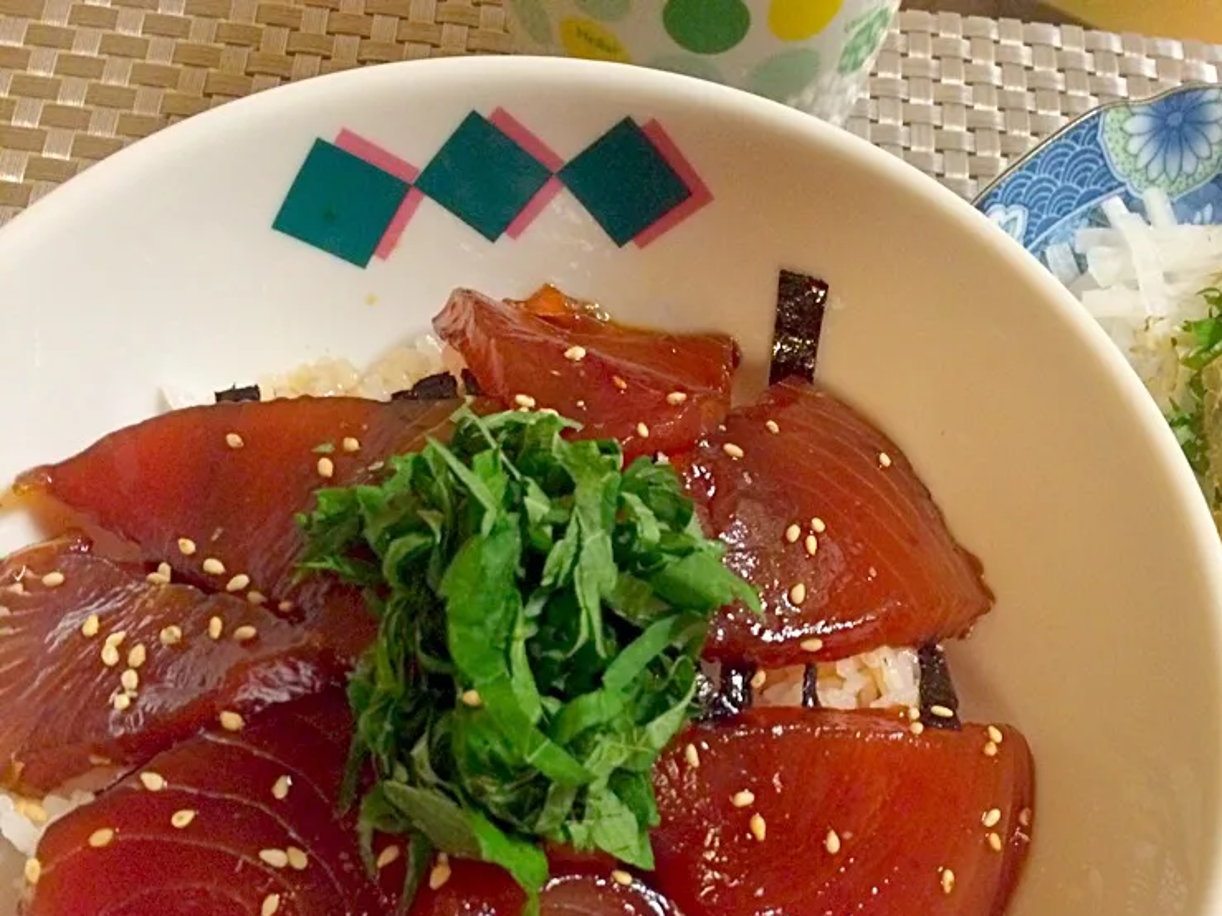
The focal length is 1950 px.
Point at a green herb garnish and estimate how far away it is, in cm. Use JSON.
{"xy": [520, 640], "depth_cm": 23.2}
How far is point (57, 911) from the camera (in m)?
0.24
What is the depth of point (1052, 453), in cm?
26.6
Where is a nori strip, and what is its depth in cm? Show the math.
Pixel: (797, 326)
Edge pixels: (792, 379), (802, 273)
Size in pixels = √((802 - 792)² + (379 - 273)²) = 106 px
Real size ≈ 1.6 cm
Distance = focal length · real size / size in pixels = 1950 · 1.6 / 106 = 29.4 cm
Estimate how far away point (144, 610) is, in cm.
25.2
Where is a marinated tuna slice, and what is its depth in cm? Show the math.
Pixel: (238, 490)
Edge pixels: (20, 490), (443, 430)
Size in pixels = √((443 - 20)² + (490 - 430)²) = 427 px
Real size ≈ 5.7 cm
Distance = focal length · real size / size in pixels = 1950 · 5.7 / 427 = 26.0 cm
